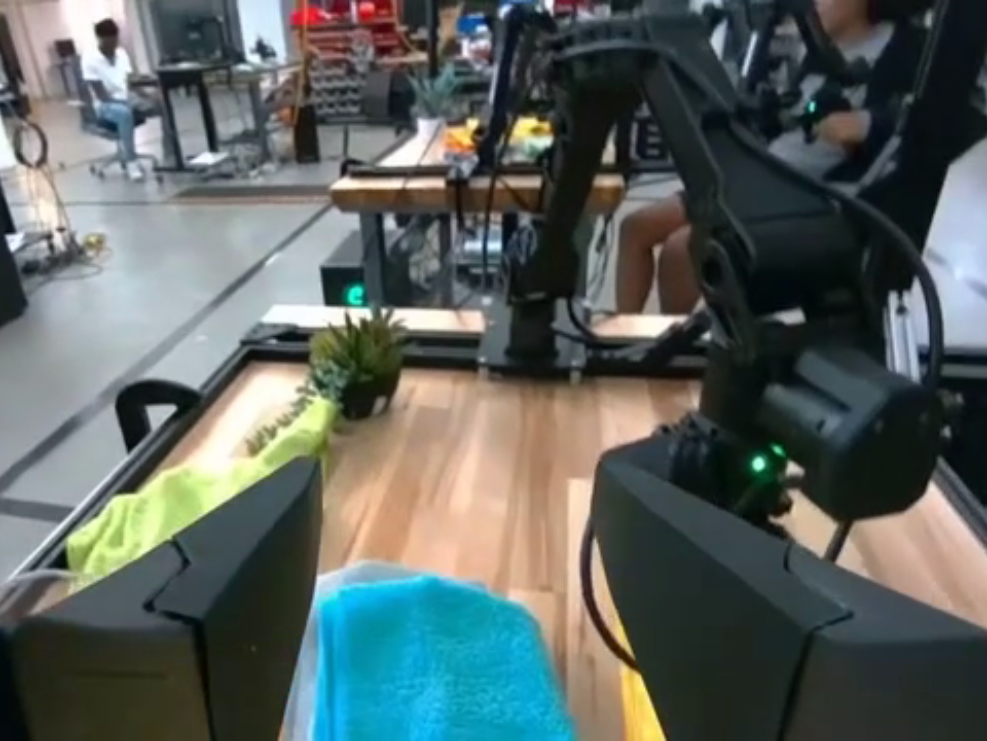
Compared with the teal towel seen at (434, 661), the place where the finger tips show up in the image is higher.
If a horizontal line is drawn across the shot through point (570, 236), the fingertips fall below it.
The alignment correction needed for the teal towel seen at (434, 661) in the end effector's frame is 4 mm to the right and 237 mm down.
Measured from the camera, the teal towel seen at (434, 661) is 392 mm away.
